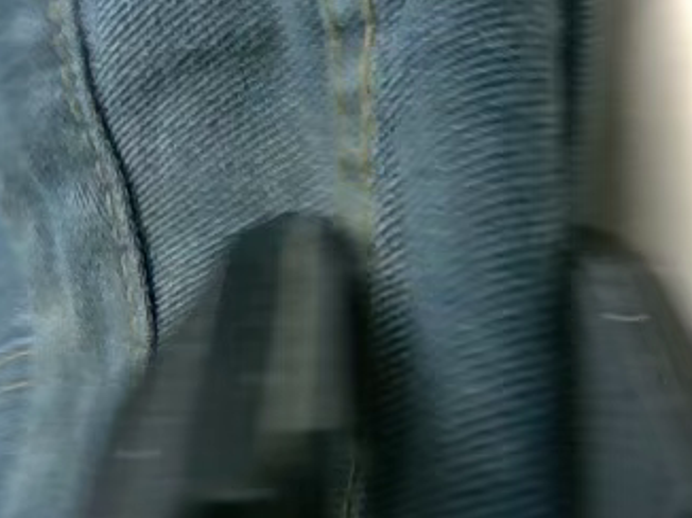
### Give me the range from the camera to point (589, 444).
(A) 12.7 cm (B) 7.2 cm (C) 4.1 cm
B

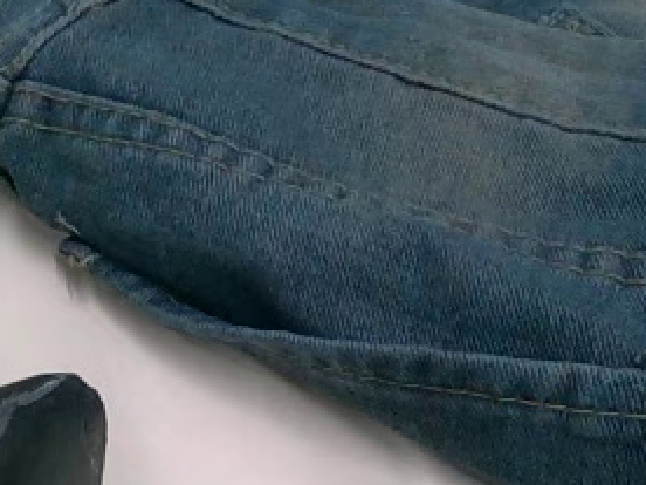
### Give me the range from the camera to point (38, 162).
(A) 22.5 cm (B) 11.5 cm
A

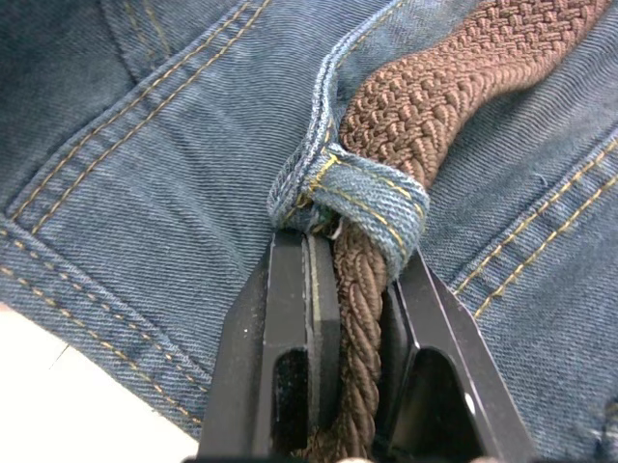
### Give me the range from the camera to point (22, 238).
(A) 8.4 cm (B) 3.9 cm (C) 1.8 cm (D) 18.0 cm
A

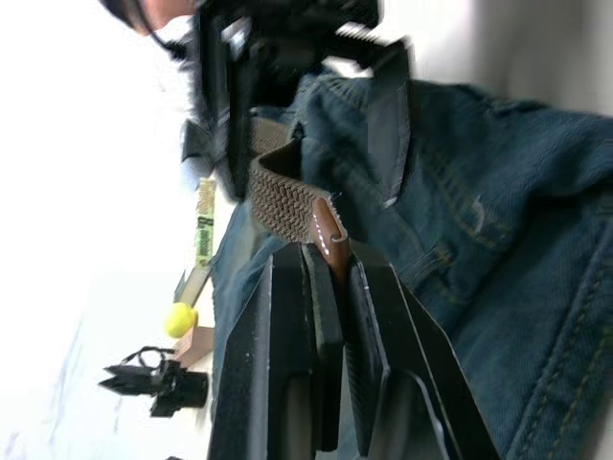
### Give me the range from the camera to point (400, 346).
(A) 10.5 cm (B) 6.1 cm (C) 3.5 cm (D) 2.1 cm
B

